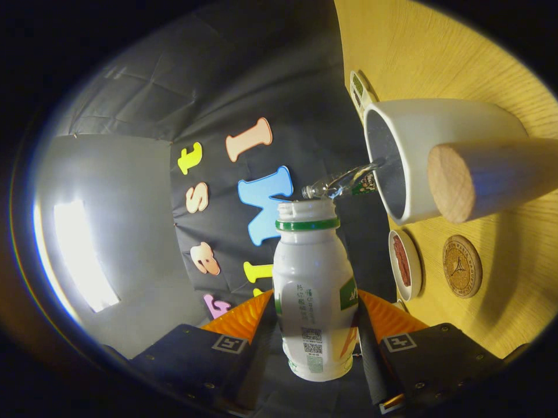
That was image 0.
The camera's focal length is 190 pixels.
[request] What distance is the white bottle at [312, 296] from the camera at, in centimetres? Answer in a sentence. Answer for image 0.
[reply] From the lens, the white bottle at [312, 296] is about 9.0 cm away.
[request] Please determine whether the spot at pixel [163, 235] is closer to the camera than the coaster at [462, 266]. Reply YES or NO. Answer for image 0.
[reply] NO.
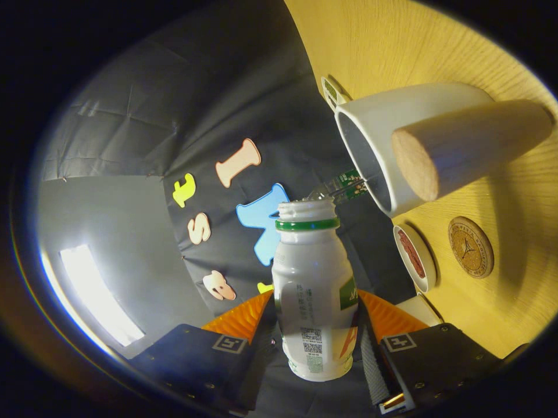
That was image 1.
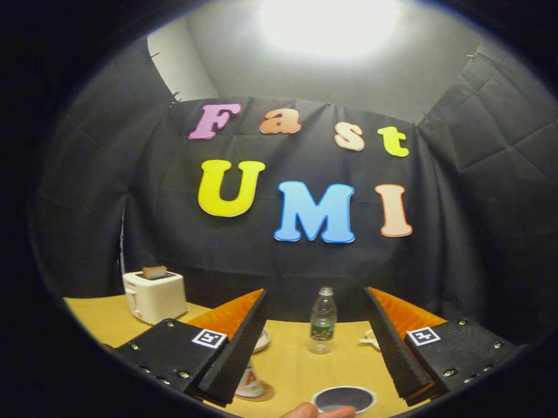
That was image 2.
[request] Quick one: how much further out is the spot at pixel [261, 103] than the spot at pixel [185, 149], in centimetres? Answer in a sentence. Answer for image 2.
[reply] Relative to the spot at pixel [185, 149], the spot at pixel [261, 103] is further back by 15.2 cm.
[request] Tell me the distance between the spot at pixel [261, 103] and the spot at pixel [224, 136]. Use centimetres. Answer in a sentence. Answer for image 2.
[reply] The vector from the spot at pixel [261, 103] to the spot at pixel [224, 136] has a length of 38.8 cm.
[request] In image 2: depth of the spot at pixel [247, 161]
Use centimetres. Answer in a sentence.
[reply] The range from the camera to the spot at pixel [247, 161] is 91.5 cm.
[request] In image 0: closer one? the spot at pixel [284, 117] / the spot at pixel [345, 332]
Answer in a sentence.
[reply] Depth-wise, of the spot at pixel [284, 117] and the spot at pixel [345, 332], the nearer is the spot at pixel [345, 332].
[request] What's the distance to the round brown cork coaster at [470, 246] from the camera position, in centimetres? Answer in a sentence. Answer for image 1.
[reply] The z-distance from the camera to the round brown cork coaster at [470, 246] is 10.3 cm.
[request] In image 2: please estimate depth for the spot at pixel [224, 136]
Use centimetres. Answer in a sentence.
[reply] The spot at pixel [224, 136] is at a depth of 97.7 cm.
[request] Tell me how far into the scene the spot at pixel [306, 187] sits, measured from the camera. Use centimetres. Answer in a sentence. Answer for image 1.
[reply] The photo places the spot at pixel [306, 187] at a depth of 79.1 cm.
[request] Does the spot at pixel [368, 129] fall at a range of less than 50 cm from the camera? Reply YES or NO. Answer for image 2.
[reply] NO.
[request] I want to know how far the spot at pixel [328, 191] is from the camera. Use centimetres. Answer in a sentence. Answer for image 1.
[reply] Relative to the camera, the spot at pixel [328, 191] sits at a depth of 36.1 cm.
